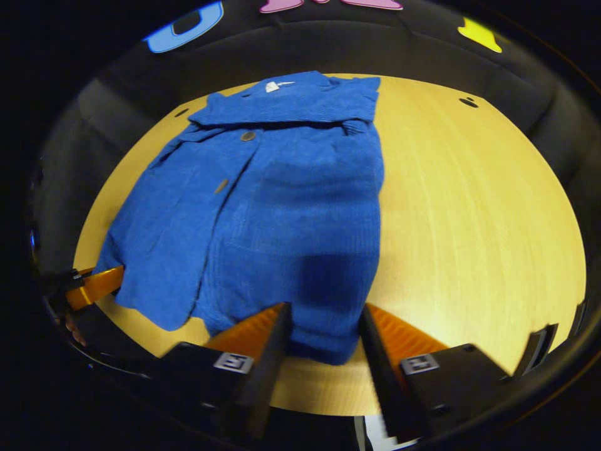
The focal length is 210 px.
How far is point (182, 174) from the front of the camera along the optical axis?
247 mm

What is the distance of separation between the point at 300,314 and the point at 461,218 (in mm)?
184

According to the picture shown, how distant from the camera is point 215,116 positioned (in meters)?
0.291

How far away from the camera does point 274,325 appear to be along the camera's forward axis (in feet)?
0.350

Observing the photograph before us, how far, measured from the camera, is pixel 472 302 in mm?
114

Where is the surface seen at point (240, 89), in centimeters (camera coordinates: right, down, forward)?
(-19.8, -46.7, 45.5)

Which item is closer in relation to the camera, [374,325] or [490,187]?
[374,325]

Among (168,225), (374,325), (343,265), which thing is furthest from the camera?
(168,225)

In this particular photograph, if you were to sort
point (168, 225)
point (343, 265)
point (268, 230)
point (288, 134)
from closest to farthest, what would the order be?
1. point (343, 265)
2. point (268, 230)
3. point (168, 225)
4. point (288, 134)

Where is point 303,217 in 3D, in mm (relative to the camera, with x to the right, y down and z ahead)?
(3, -8, 171)

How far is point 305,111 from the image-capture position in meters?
0.249

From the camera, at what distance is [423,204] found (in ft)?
0.558

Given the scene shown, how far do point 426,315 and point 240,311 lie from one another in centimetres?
15.1

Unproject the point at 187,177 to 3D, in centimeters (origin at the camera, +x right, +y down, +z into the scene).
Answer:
(-15.9, -7.6, 24.0)

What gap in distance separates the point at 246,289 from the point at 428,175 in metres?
0.228

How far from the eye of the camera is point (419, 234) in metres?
0.156

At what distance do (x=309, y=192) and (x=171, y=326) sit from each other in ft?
0.682

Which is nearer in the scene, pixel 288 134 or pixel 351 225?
pixel 351 225

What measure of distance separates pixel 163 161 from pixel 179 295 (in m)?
0.278

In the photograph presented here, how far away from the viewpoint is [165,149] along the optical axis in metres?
0.284

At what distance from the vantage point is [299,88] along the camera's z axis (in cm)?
35.6

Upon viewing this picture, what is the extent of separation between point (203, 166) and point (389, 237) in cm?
24.9
